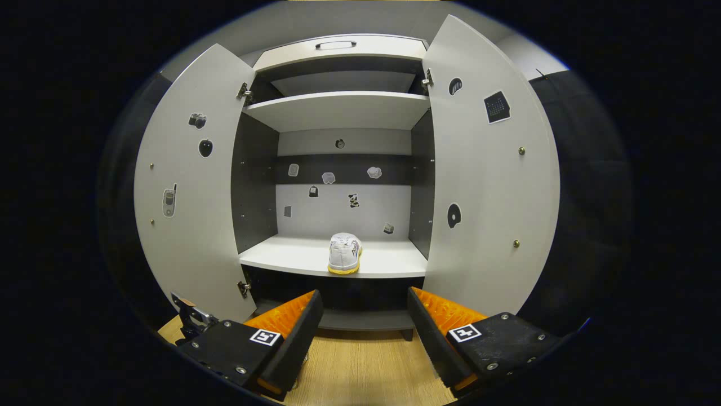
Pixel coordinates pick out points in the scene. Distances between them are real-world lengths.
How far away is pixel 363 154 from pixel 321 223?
315 mm

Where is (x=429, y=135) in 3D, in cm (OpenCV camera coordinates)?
(17.1, -20.6, 39.5)

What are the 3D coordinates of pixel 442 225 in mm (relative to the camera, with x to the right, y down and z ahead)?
(148, 38, 302)

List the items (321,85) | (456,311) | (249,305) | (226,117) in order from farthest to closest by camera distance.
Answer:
(321,85) > (249,305) > (226,117) > (456,311)

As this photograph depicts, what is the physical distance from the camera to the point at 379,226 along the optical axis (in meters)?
0.640

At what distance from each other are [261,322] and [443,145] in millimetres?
370

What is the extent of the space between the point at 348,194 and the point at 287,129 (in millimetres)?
359

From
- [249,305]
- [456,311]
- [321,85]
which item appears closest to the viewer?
[456,311]

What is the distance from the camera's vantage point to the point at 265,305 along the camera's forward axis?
0.401 meters

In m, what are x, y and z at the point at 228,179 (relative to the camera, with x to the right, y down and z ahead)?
(-0.309, -0.075, 0.324)

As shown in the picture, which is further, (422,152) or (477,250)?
(422,152)

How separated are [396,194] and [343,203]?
189mm

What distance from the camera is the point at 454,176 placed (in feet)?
0.844

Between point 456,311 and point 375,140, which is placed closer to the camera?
point 456,311

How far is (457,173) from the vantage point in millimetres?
246

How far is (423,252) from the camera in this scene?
453mm

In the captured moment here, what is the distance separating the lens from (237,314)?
0.936ft

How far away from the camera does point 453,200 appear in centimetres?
26.1

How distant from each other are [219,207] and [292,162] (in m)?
0.365

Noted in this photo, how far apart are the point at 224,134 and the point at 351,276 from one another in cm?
46.1

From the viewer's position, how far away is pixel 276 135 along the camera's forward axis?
1.843ft

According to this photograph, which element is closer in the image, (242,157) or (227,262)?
(227,262)

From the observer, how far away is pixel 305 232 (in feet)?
2.100
